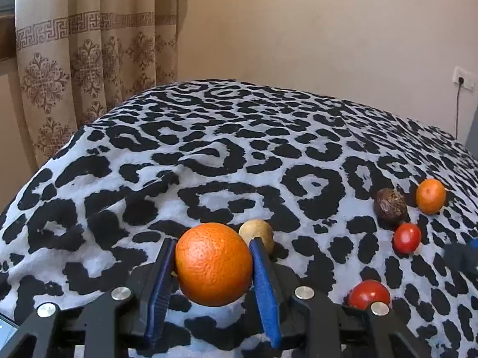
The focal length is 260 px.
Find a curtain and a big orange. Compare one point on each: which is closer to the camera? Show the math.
Curtain: pixel (91, 31), depth ~ 47.9 cm
Big orange: pixel (213, 263), depth ~ 9.9 cm
Compare the depths: 9.9 < 47.9
Answer: big orange
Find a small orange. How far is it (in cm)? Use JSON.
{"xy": [431, 196], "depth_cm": 20.2}
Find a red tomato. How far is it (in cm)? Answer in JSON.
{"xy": [369, 294], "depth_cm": 12.6}
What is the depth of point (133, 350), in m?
0.113
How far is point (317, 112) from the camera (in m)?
0.401
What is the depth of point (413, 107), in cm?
95.2
